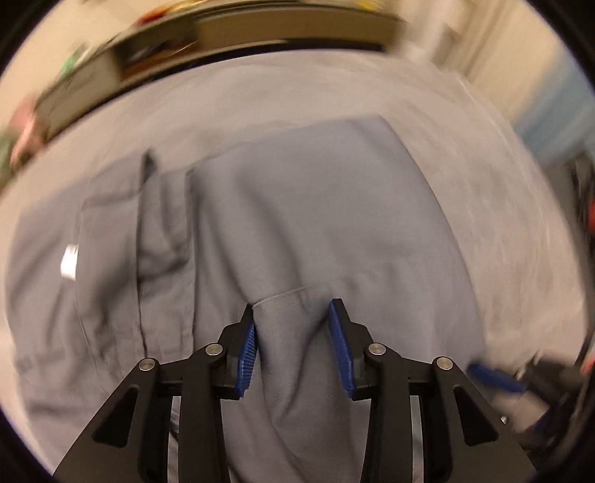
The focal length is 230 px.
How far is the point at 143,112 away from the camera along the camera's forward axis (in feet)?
0.66

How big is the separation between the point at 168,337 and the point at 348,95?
0.29 m

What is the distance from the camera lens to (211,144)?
0.18 m

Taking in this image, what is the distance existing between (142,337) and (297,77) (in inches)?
12.03

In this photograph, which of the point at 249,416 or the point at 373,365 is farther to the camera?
the point at 249,416

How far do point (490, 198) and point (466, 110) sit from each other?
0.619 ft

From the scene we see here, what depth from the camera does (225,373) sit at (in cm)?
6.8

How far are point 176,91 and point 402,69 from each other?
0.34 m

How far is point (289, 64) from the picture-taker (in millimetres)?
239

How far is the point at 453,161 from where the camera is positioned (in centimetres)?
20.0

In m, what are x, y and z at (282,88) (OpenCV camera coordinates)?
(-0.015, -0.180, 0.217)

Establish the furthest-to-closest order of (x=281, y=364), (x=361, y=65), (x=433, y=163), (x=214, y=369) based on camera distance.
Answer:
(x=361, y=65), (x=433, y=163), (x=281, y=364), (x=214, y=369)

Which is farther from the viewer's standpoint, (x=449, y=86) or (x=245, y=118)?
(x=449, y=86)

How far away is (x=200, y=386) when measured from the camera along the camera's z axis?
0.06m

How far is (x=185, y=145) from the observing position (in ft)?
0.60

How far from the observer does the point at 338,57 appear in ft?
0.84

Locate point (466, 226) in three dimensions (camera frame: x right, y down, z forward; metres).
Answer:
(0.160, -0.019, 0.173)

